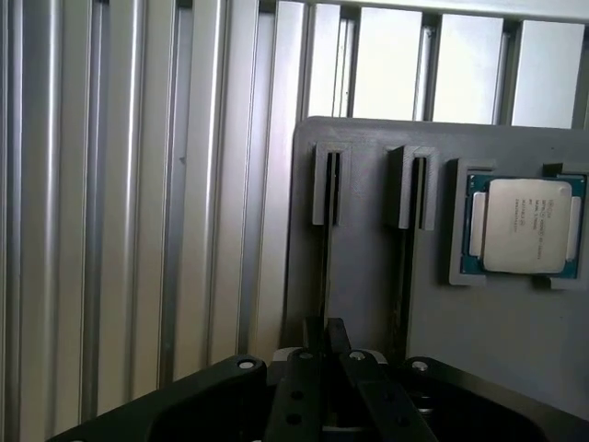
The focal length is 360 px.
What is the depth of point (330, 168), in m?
0.149
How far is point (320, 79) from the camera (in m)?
0.176
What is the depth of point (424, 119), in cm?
18.0
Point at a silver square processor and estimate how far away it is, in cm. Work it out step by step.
Pixel: (528, 211)
Endpoints: (522, 273), (531, 179)
Size in the image = sqrt((531 - 522)**2 + (273 - 179)**2) = 94 px
Physical size ~ 4.2 cm
Depth = focal length * physical size / size in the image = 360 * 4.2 / 94 = 16.1 cm
